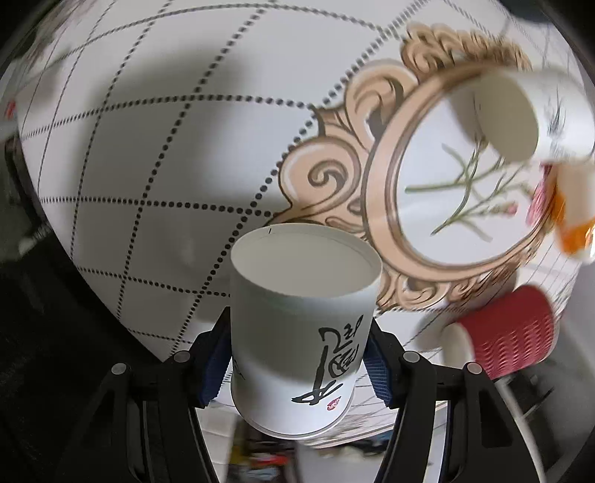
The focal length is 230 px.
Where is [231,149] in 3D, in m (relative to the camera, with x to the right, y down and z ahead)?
(-0.027, -0.044, 0.089)

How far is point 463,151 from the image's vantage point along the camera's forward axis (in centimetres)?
9.0

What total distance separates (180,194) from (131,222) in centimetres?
3.6

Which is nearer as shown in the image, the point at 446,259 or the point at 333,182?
the point at 333,182

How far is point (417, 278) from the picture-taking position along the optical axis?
0.126 m

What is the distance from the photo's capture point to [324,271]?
71 millimetres

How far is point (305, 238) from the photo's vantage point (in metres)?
0.086

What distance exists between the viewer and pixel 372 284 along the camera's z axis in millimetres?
67

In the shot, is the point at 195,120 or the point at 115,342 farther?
the point at 115,342

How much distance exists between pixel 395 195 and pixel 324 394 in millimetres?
94

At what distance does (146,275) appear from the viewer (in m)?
0.115

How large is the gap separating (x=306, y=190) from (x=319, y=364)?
0.071 meters

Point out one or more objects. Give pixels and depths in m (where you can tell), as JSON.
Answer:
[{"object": "white paper cup", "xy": [298, 327], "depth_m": 0.063}, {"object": "red ribbed cup", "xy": [510, 331]}]

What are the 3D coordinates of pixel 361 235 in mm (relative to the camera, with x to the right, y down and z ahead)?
(32, -8, 110)

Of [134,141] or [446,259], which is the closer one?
[134,141]

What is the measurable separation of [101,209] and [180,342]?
0.345ft

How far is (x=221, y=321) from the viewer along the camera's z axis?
9.3 centimetres

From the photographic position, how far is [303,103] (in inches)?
3.19
